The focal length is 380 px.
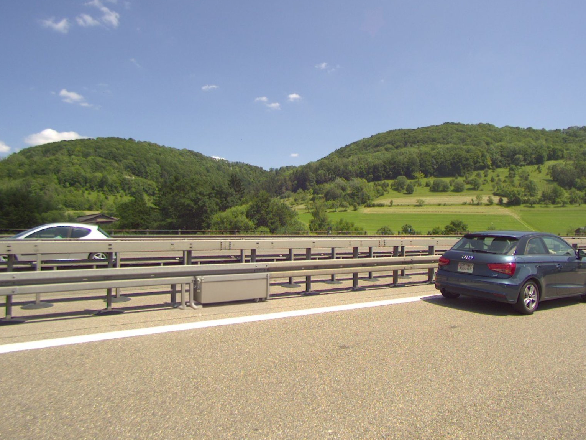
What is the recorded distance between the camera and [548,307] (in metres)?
6.95

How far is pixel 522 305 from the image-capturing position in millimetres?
6880

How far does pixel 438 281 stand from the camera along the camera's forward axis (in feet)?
22.4

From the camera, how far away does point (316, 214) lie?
75.7 m

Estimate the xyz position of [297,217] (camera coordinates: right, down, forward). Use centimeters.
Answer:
(82, -49, 7189)

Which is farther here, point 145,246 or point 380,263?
point 380,263

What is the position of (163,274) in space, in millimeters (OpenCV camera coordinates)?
(-2196, 887, 6333)

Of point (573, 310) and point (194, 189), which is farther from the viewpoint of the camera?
point (194, 189)

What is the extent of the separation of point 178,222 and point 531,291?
77814 mm

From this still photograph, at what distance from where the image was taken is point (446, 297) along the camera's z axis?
7533 mm

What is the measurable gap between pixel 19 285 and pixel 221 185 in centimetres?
7447

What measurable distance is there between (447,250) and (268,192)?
62.2 meters

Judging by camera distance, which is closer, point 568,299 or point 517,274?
point 517,274

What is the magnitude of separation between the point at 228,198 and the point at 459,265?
238 feet

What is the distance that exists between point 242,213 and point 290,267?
192 feet

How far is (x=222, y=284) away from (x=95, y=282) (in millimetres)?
3695

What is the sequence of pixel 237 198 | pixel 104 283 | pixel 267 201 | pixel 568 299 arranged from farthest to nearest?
pixel 237 198, pixel 267 201, pixel 568 299, pixel 104 283

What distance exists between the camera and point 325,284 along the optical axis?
29.9ft

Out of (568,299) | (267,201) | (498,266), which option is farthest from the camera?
(267,201)

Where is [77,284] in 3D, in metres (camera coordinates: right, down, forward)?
(-3.26, 0.93, 5.63)

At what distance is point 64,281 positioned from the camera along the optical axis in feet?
18.5

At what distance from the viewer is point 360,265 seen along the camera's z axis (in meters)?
8.57

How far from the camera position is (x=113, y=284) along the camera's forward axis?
19.2ft
